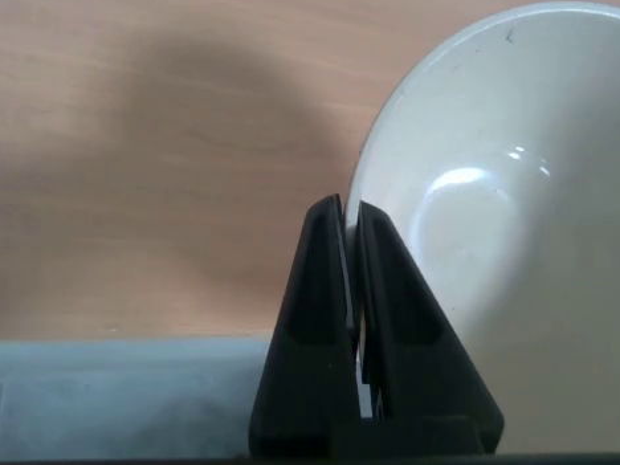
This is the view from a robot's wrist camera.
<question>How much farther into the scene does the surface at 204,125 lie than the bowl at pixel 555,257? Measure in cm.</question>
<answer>5.7</answer>
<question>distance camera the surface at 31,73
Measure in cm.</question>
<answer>20.7</answer>
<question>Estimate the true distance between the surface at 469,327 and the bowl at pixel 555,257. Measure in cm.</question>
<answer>4.7</answer>
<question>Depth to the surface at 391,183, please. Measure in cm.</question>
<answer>15.3</answer>
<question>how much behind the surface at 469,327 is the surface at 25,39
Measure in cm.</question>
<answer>3.8</answer>
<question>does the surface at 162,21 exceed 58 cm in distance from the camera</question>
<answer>no</answer>
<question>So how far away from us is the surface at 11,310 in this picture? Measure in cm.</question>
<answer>16.6</answer>
